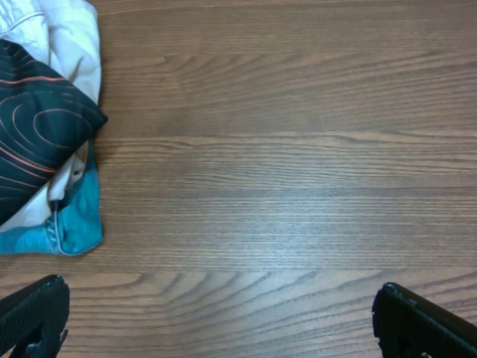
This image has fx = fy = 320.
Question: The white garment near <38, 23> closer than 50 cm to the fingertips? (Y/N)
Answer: Y

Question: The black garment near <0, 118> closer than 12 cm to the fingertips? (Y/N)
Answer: N

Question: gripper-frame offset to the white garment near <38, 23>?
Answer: 19.4 cm left, then 7.2 cm up, then 30.2 cm forward

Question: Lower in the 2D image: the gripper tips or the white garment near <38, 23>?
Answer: the gripper tips

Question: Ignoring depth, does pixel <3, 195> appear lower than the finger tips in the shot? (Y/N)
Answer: N

